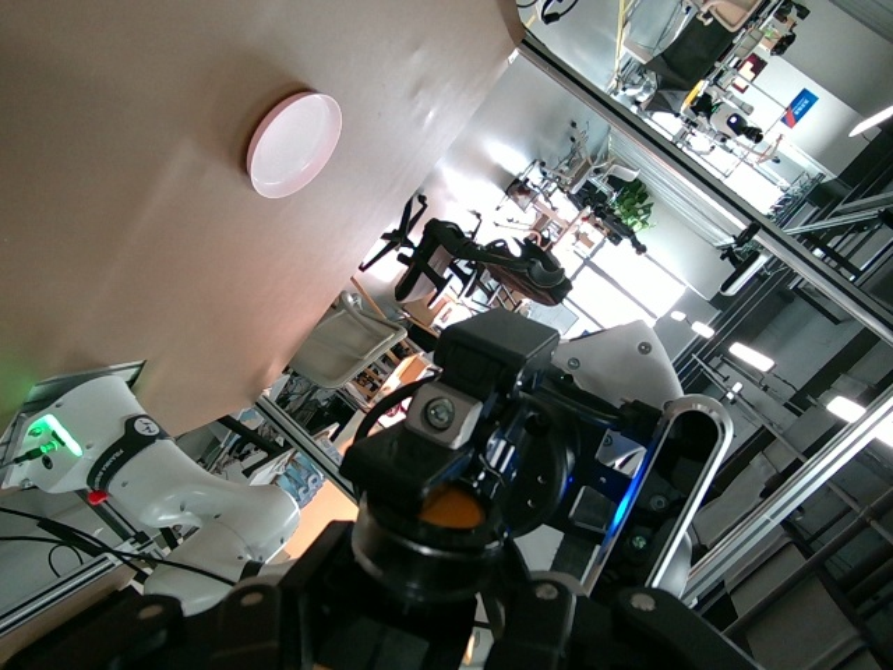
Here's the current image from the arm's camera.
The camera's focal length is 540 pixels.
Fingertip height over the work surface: 0.503m.
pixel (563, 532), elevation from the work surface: 0.557m.
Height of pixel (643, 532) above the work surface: 0.586m.
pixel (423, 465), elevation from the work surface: 0.489m.
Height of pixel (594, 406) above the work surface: 0.531m.
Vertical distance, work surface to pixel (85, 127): 0.000m.
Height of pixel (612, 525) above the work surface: 0.571m.
